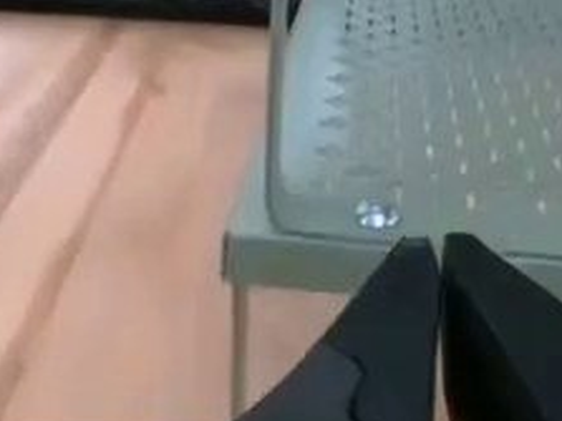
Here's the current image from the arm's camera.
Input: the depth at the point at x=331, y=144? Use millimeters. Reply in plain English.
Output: From the lens, the point at x=331, y=144 is about 181 millimeters away.
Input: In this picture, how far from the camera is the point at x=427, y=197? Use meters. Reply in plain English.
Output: The point at x=427, y=197 has a depth from the camera of 0.162 meters.
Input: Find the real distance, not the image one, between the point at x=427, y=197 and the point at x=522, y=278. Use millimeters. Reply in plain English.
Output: The Euclidean distance from the point at x=427, y=197 to the point at x=522, y=278 measures 74 millimeters.
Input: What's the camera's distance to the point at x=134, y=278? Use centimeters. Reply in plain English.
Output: The point at x=134, y=278 is at a depth of 41.0 centimeters.
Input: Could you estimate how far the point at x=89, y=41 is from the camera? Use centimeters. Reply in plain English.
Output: The point at x=89, y=41 lies at roughly 68.0 centimeters from the camera.
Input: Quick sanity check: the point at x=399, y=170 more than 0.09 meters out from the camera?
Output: yes
